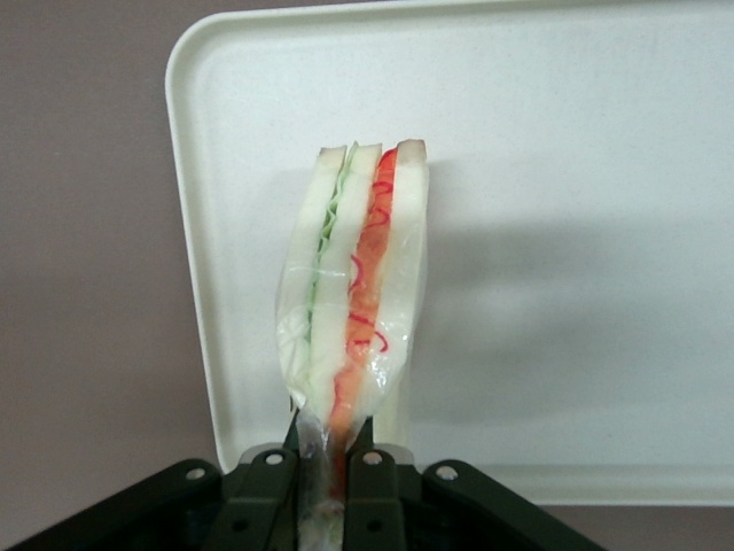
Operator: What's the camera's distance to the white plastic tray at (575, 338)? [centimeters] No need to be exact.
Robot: 24 cm
